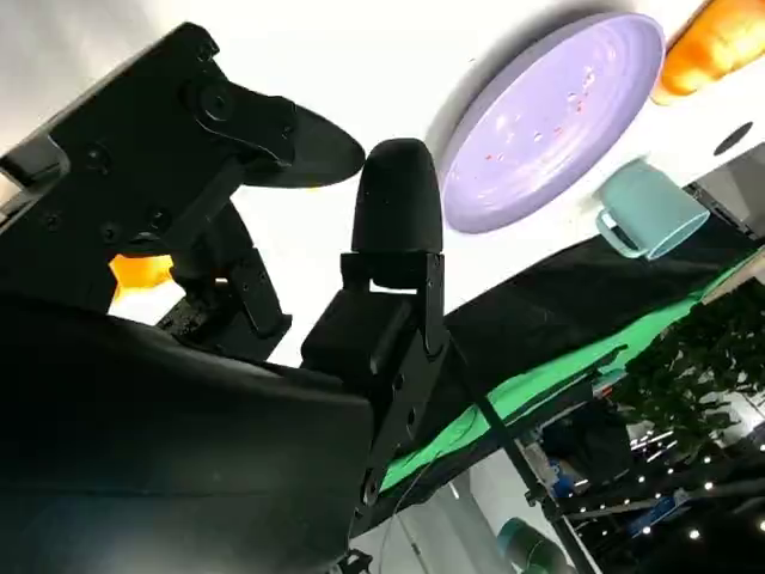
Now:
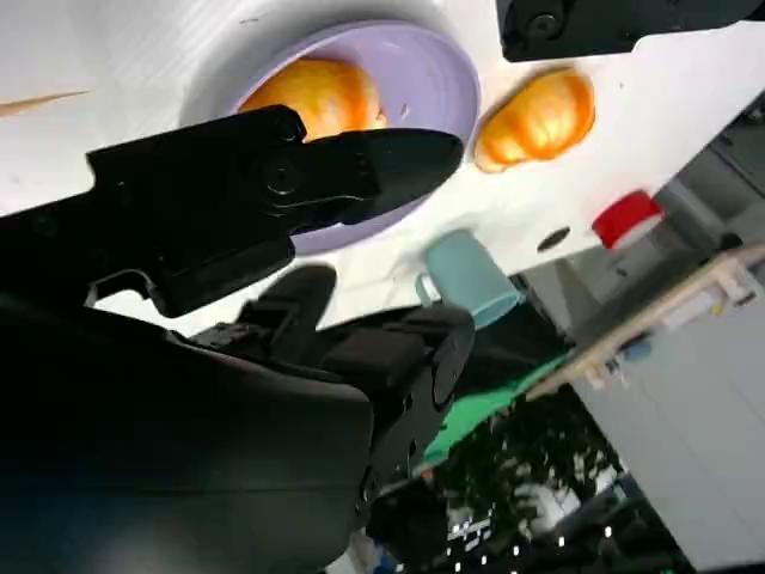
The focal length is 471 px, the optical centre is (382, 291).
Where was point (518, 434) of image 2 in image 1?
[696, 342]
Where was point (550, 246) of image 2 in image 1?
[728, 147]
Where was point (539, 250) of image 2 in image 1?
[716, 154]
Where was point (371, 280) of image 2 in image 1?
[550, 227]
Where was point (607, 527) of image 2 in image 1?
out of view
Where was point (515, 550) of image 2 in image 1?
[706, 460]
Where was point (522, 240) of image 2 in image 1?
[698, 151]
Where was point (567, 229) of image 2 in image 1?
[748, 125]
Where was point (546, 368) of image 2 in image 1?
[732, 271]
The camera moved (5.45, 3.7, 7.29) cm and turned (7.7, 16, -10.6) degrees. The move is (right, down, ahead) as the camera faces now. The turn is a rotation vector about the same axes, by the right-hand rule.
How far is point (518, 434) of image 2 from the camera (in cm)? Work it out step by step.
Match in image 1: (696, 342)
Lens distortion: small
Corrected for the turn = (696, 342) rotated by (-7.7, -16, 10.6) degrees = (521, 437)
Shift in x = 521 - 518 = 3 px, too small to triangulate
Estimated depth ≈ 389.7 cm
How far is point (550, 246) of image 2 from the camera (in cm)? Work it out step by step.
Match in image 1: (728, 147)
Lens distortion: small
Corrected for the turn = (728, 147) rotated by (-7.7, -16, 10.6) degrees = (563, 273)
Shift in y = 273 - 246 = 27 px
Pixels from centre = 273 - 291 = -18 px
Depth = (focal length * move down - pixels from centre * move ahead) / shift = (471 * 3.7 - (-18) * 7.29) / 27 = (1742.7 - (-131.22)) / 27 = 1873.92 / 27 = 69.4 cm
